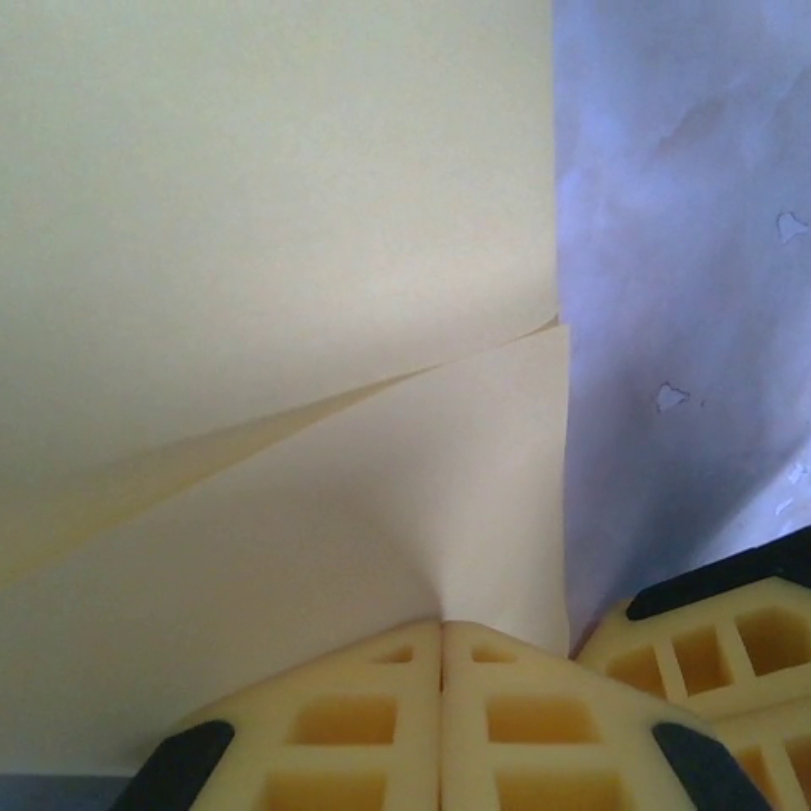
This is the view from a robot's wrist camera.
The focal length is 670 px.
If I'm the end effector, what's the offset to the paper at (409, 506) from my fingertips? Report lengths in cm. Left 0.4 cm / up 2.4 cm / forward 0.1 cm
Quick check: fingertips to the small white fleck at (789, 227), along the approach axis, how far? Report lengths in cm. 7.7 cm
how much do we translate the arm in the plane at right angles to the fingers to target the small white fleck at (789, 227)
Report lengths in cm. Right 7.5 cm / up 4.5 cm
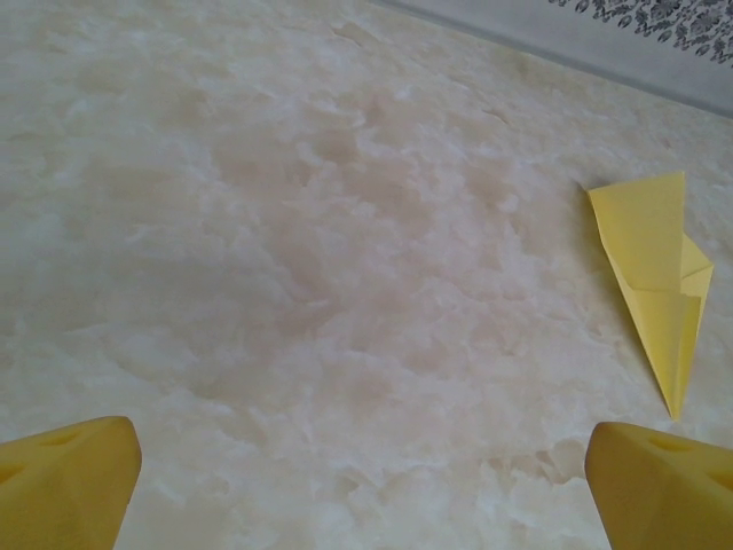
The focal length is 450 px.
Quick check: fingertips to the paper at (662, 272), along the approach axis, how far? Report lengths in cm. 24.9 cm
